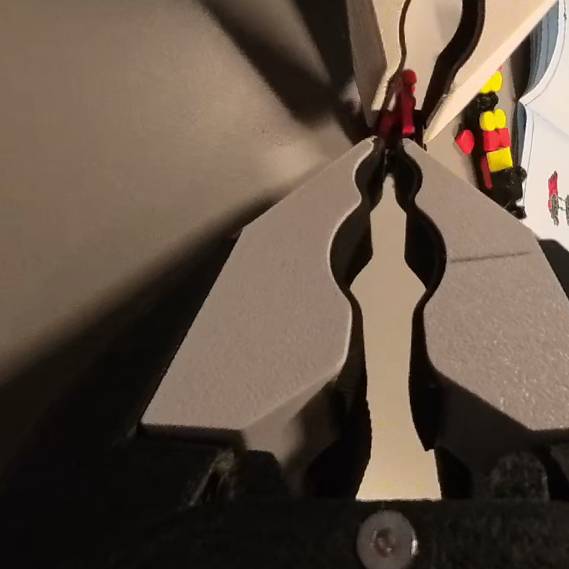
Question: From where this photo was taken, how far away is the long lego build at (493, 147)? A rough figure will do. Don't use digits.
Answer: Eighteen centimetres.

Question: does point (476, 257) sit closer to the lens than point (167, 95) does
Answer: Yes.

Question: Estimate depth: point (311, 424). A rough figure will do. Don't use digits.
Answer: Seven centimetres.

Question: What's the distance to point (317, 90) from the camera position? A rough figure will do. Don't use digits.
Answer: Fifteen centimetres.

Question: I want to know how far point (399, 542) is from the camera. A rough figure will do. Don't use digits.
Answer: Six centimetres.

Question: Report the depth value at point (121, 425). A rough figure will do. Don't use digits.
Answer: Eight centimetres.

